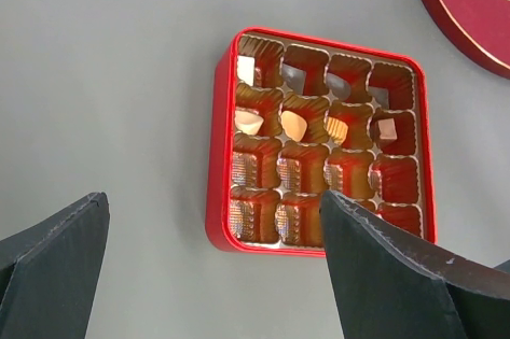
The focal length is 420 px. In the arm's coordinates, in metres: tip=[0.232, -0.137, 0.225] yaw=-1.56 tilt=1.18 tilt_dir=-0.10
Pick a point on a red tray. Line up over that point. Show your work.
Red tray: at (271, 179)
Spot straight below the gripper: (151, 243)
Offset right in the picture ≈ 0.098 m
Offset up in the picture ≈ 0.055 m
Picture right, in the arm's axes = (cos(yaw), sin(yaw)) = (cos(-1.56), sin(-1.56)) = (0.011, -1.000)
Picture up, in the arm's axes = (-sin(yaw), cos(yaw)) = (1.000, 0.011)
Move = offset right * picture right + offset up * picture up = 0.098 * (0.011, -1.000) + 0.055 * (1.000, 0.011) = (0.056, -0.097) m
New position = tip + move = (0.232, -0.137) + (0.056, -0.097) = (0.288, -0.234) m
Length of the move = sqrt(0.056^2 + (-0.097)^2) = 0.112 m
Lined up already (within 0.02 m)? 0.112 >= 0.02, so no
